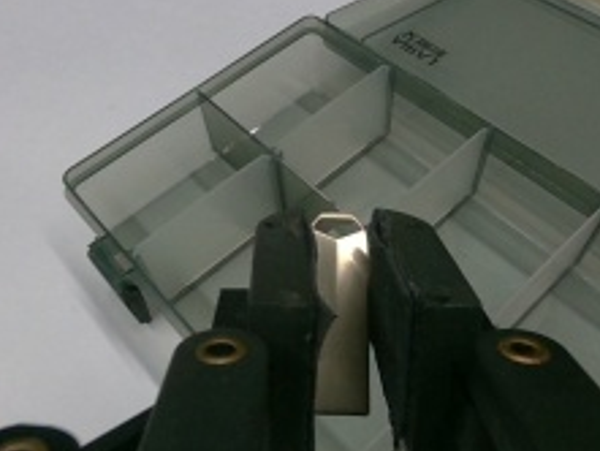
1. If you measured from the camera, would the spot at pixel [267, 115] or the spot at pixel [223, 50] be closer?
the spot at pixel [267, 115]
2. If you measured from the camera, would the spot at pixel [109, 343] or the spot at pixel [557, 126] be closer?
the spot at pixel [109, 343]
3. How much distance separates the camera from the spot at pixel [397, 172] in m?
about 0.260 meters
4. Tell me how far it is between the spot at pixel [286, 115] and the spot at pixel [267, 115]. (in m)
about 0.010 meters
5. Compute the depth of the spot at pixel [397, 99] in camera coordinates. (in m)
about 0.248 meters
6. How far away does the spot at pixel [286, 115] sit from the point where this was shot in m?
about 0.272 meters
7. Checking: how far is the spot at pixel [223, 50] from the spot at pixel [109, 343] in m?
about 0.168 meters
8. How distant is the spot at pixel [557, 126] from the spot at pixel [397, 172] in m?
about 0.073 meters
